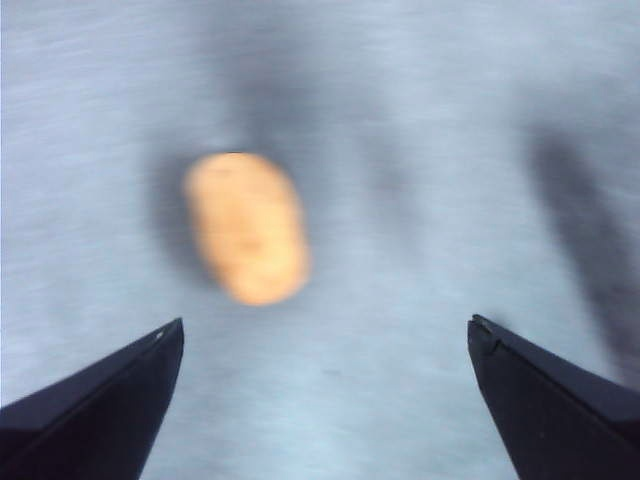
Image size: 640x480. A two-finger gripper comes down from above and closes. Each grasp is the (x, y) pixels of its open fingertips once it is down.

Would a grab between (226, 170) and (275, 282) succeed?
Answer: No

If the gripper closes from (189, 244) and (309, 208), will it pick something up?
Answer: Yes

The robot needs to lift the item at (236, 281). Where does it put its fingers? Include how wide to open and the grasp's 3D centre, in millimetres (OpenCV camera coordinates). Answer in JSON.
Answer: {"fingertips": [[188, 244], [311, 214]], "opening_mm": 78, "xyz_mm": [-48, -7, 284]}

